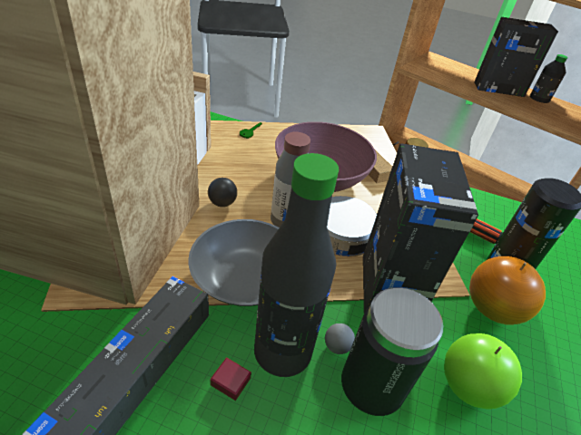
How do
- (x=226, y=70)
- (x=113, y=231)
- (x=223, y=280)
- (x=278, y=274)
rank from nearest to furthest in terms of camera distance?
(x=278, y=274)
(x=113, y=231)
(x=223, y=280)
(x=226, y=70)

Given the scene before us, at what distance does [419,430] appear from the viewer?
0.396 m

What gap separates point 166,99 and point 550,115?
4.162ft

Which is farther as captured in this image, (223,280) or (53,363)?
(223,280)

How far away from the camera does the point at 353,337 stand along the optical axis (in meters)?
0.433

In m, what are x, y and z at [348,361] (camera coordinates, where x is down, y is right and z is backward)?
(0.132, 0.053, -0.396)

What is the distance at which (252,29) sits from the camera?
205.8 cm

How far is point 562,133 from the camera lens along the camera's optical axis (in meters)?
1.222

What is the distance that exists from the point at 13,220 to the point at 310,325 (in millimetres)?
296

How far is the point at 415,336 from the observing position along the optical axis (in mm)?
329

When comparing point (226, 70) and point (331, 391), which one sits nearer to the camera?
point (331, 391)

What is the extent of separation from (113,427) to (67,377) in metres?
0.078

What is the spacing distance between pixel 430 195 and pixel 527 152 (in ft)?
5.854

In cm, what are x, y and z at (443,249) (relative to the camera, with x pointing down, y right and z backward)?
(2.9, 13.9, -39.2)

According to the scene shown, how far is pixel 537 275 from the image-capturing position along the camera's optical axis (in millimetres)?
464

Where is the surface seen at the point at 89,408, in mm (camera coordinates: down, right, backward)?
(150, -158, -339)

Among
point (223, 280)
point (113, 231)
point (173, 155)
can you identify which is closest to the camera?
point (113, 231)

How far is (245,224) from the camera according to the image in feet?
1.731

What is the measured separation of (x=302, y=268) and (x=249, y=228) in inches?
8.61

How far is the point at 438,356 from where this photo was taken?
0.455 metres

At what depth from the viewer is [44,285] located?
1.536 feet

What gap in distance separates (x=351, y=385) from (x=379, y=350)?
0.073 meters
